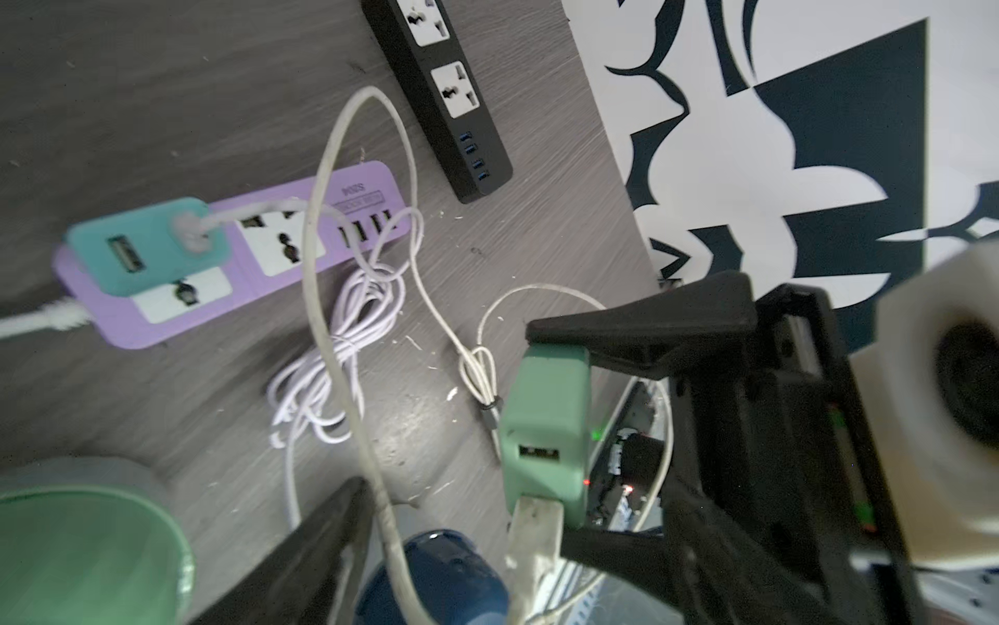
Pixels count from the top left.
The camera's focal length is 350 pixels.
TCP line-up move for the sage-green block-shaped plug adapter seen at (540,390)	1 centimetre right / 2 centimetres up
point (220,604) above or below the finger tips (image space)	below
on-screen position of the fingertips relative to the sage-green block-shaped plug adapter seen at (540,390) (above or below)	below
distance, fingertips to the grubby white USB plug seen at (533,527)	1 centimetre
